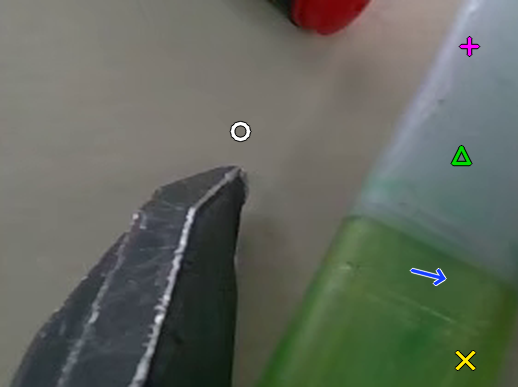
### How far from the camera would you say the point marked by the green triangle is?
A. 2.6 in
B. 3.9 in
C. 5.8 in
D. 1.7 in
B

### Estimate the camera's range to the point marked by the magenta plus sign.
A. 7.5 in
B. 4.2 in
B

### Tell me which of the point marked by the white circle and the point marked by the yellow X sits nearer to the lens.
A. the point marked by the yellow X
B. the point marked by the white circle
A

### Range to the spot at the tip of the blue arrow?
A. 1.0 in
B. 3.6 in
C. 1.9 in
B

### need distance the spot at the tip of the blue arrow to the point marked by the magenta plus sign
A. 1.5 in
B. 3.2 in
A

